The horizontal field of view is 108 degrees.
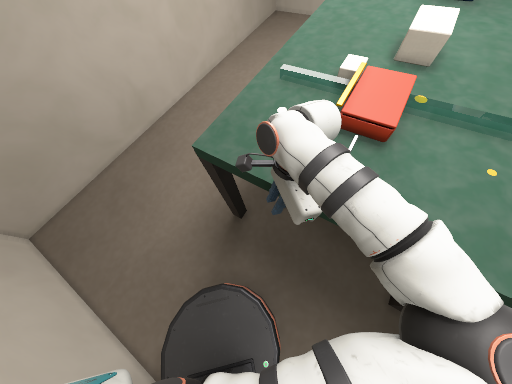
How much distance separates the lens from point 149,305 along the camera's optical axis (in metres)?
1.081

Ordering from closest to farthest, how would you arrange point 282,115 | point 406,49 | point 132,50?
point 282,115
point 406,49
point 132,50

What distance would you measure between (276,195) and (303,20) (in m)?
3.016

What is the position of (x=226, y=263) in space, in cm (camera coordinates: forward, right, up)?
(114.3, -18.1, -43.9)

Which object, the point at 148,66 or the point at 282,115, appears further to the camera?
the point at 148,66

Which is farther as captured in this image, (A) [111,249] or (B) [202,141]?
(A) [111,249]

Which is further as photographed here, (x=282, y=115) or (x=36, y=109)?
(x=36, y=109)

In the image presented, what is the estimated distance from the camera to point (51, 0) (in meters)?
1.000

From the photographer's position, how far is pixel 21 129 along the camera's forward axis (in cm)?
110.7

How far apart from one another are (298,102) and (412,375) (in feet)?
2.258

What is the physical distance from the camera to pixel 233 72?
204.0 centimetres

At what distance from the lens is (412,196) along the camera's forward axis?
460mm

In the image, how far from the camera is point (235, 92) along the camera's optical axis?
1.880m

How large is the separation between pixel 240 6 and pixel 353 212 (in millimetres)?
2827

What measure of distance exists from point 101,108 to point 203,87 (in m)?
0.964

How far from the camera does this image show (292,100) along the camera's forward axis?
0.660m

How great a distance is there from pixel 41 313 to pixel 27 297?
12.5 cm

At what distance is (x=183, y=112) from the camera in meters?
1.823

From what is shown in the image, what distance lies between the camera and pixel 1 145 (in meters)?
1.069

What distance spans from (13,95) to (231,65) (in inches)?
69.25

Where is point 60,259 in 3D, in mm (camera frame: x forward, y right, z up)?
(1265, -1330, -459)

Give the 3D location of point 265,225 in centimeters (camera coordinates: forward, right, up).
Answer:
(122.5, 6.3, -22.1)

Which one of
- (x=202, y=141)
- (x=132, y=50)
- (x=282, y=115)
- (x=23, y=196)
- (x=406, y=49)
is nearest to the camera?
(x=282, y=115)
